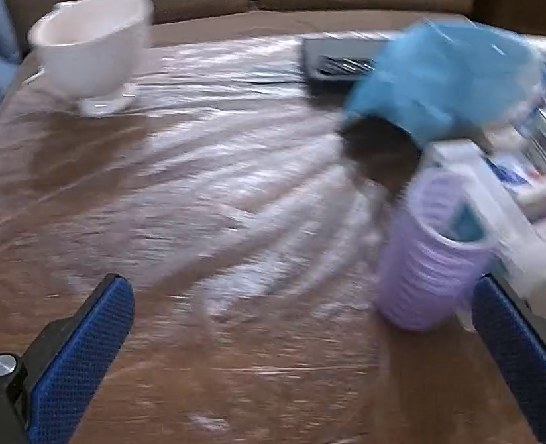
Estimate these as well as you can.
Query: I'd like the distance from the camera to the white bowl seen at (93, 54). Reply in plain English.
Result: The camera is 0.219 metres from the white bowl seen at (93, 54).
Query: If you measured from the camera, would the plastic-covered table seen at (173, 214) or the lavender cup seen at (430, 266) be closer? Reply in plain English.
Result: That would be the lavender cup.
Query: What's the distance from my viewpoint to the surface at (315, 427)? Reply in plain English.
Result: 0.156 metres from the camera.
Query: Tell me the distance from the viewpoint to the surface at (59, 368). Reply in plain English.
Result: About 0.075 metres from the camera.
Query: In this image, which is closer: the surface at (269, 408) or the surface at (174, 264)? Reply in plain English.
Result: The surface at (269, 408) is the nearer one.
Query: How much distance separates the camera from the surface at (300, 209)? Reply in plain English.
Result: Its depth is about 0.227 metres.
